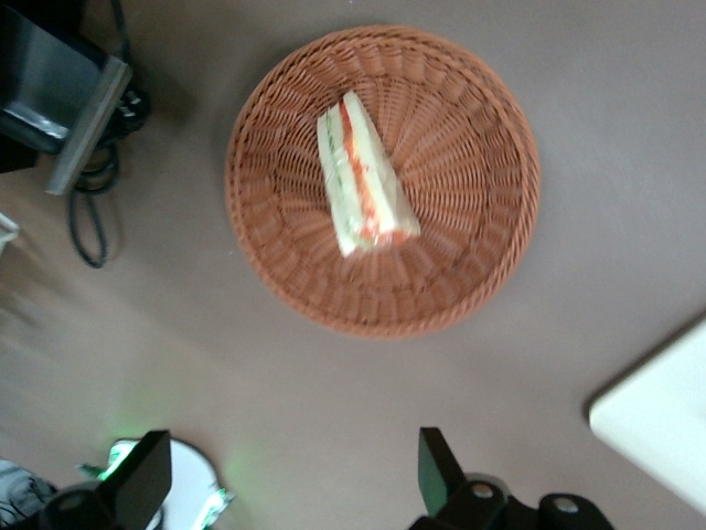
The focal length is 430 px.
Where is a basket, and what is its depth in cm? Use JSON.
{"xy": [484, 133], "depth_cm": 39.2}
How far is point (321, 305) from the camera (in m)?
0.469
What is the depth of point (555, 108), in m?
0.397
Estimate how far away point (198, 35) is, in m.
0.416
